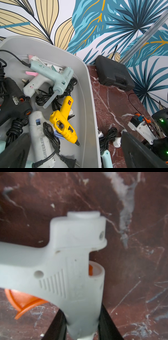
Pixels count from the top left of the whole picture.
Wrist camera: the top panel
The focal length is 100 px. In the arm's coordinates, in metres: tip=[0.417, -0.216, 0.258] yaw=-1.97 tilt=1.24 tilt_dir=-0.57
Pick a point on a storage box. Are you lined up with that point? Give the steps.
Storage box: pixel (31, 46)
Where the gripper would land if lowered vertically: (38, 158)
Gap right in the image: about -0.120 m
Gap up in the image: about 0.334 m
Image right, in the arm's axes = (cos(yaw), sin(yaw)) = (cos(-1.97), sin(-1.97)) = (-0.389, -0.921)
Image up, in the arm's axes = (-sin(yaw), cos(yaw)) = (0.921, -0.389)
Move = gap right * image right + gap up * image up = -0.120 * (-0.389, -0.921) + 0.334 * (0.921, -0.389) = (0.354, -0.019) m
Target = tip + move = (0.417, -0.216) + (0.354, -0.019) = (0.771, -0.235) m
Length of the move = sqrt(0.354^2 + (-0.019)^2) = 0.355 m
Lined up (within 0.02 m)? 0.355 >= 0.02, so no
